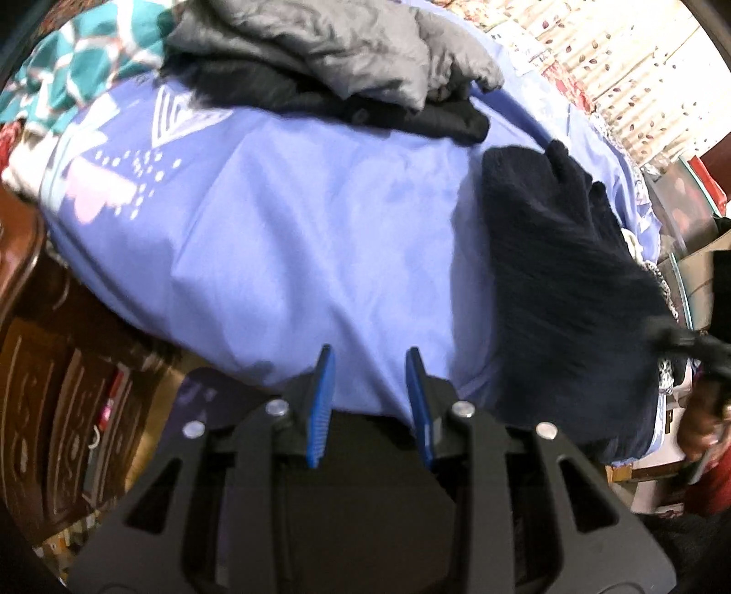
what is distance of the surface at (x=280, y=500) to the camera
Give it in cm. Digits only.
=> 4.7
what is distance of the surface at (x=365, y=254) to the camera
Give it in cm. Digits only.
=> 20.4
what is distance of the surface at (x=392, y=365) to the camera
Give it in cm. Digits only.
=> 17.8
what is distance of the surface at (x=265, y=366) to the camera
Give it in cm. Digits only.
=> 17.0
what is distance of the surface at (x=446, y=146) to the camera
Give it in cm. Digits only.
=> 30.5
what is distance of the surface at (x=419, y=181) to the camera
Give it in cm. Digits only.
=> 26.3
